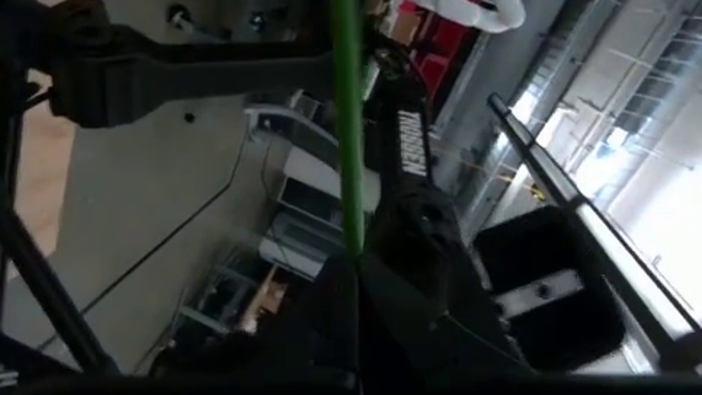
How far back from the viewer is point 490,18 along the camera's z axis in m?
2.09

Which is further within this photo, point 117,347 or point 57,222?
point 117,347

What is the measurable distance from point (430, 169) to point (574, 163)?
3719 millimetres

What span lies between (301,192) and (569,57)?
3.24 metres

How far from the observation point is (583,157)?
12.089ft

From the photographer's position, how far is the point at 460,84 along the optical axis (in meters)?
4.00

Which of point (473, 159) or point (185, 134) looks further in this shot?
point (473, 159)

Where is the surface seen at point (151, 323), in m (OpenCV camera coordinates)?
(-1.693, 1.070, 3.870)

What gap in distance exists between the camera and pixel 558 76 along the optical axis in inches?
164.55

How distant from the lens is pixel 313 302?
77 mm

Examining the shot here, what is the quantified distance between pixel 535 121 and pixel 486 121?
0.48 meters

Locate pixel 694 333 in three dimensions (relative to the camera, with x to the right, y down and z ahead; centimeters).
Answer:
(109.5, 43.6, 159.4)

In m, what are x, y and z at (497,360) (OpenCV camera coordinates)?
(0.019, 0.021, 0.062)

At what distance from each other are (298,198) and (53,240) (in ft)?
17.27

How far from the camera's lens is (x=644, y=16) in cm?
373.7

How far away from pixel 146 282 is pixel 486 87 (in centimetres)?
343.9

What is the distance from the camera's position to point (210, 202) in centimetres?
398.6

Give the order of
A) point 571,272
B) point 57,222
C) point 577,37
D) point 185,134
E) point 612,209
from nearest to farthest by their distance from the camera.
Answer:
point 571,272, point 57,222, point 185,134, point 612,209, point 577,37

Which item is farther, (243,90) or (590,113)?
(590,113)

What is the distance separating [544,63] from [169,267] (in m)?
3.73

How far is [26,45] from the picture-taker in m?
0.37

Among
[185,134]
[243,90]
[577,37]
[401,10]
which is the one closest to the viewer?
[243,90]

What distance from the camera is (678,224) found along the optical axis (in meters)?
3.01
